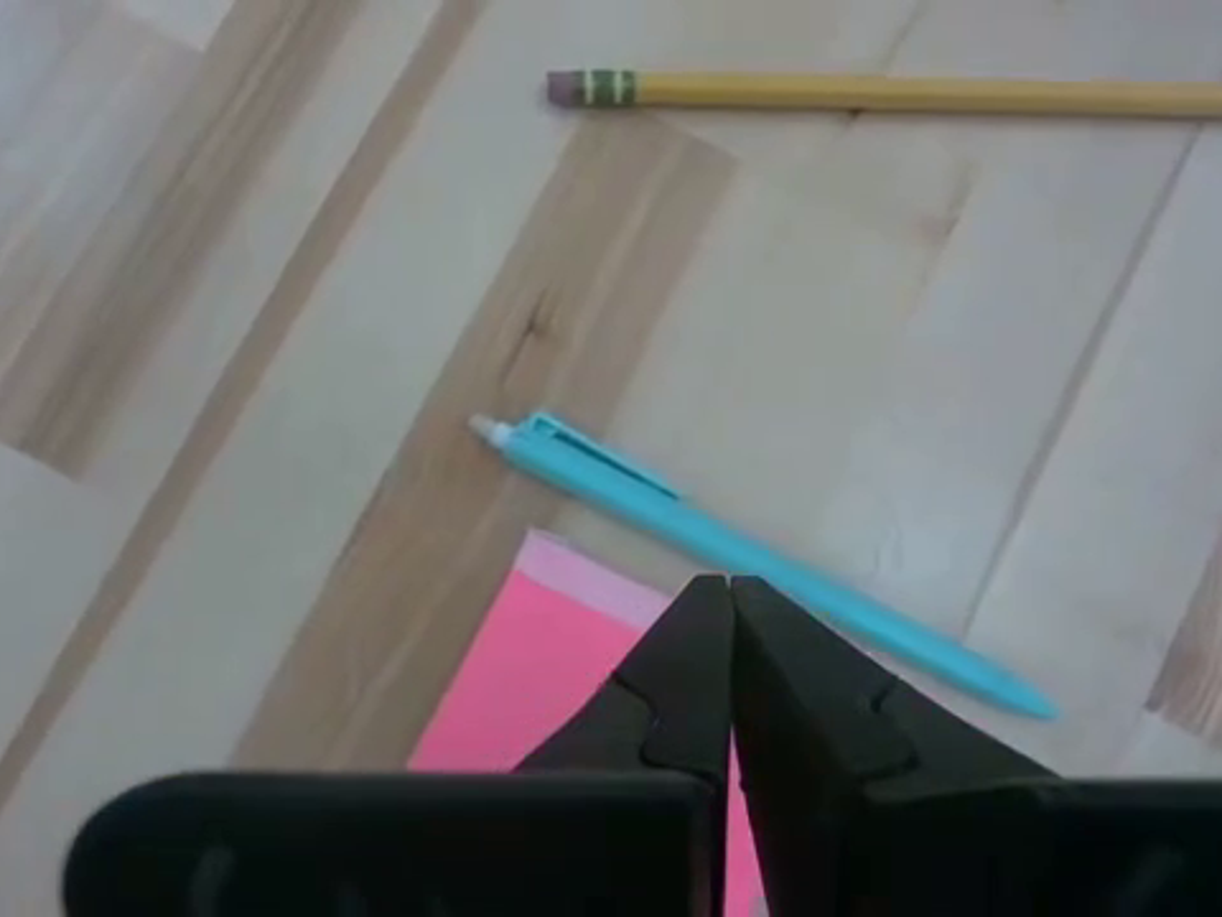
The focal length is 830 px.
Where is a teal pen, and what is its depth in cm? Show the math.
Position in the image: (548, 449)
Opposite edges: (486, 418), (1042, 696)
Size in the image = sqrt((1042 - 486)^2 + (696 - 418)^2) = 622 px
True size ≈ 13.9 cm
Distance = focal length * true size / size in the image = 830 * 13.9 / 622 = 18.5 cm
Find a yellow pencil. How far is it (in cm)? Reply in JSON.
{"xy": [576, 87], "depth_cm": 19.3}
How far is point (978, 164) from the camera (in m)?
0.20
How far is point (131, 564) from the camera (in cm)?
18.4
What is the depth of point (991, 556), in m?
0.19
